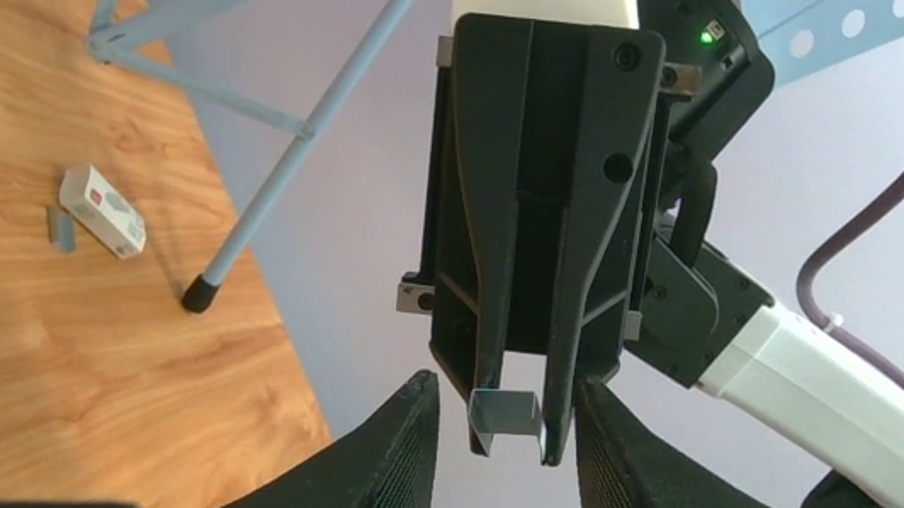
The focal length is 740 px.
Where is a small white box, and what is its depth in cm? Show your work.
Pixel: (90, 201)
Opposite edges: (66, 174), (141, 249)
Apparent size = √((141 - 66)² + (249 - 174)²) = 106 px
True size ≈ 6.1 cm
Depth = focal length · true size / apparent size = 740 · 6.1 / 106 = 42.6 cm
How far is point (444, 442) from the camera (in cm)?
77.8
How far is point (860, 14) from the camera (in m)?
0.529
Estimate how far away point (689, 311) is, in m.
0.306
